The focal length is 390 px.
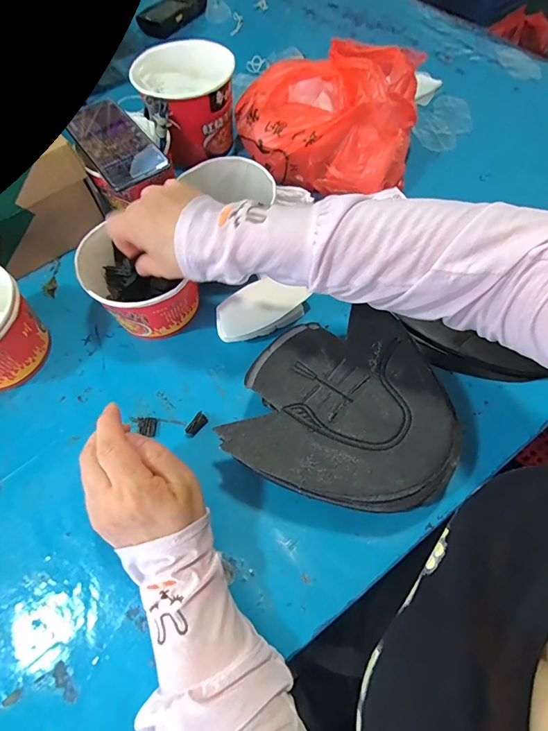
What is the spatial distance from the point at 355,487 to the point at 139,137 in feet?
1.500

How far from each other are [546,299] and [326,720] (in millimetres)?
461

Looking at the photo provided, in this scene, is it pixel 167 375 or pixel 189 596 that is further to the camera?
pixel 167 375

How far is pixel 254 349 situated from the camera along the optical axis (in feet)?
1.409

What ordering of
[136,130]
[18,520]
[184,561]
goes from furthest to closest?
[136,130]
[18,520]
[184,561]

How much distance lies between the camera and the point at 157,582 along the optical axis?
28.2 centimetres

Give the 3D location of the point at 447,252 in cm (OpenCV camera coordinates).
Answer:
(11.1, -7.2, 25.2)

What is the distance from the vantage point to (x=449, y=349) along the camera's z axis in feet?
1.357

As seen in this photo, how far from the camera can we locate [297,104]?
50.2 cm

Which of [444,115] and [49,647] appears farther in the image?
[444,115]

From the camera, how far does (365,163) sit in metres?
0.484

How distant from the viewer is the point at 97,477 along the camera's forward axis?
10.91 inches

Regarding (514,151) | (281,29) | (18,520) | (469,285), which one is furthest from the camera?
(281,29)

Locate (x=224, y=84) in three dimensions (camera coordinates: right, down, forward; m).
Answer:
(-0.063, -0.357, 0.500)

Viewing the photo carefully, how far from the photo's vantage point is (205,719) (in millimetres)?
235

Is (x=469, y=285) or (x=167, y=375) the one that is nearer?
(x=469, y=285)

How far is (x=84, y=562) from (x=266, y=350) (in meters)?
0.248

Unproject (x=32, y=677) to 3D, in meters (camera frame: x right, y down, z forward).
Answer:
(-0.186, 0.241, 0.303)

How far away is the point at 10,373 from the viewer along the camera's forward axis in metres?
0.399

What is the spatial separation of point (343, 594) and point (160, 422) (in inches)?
8.96

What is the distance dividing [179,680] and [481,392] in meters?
0.354

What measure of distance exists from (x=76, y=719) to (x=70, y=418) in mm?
245

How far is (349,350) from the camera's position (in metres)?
0.362
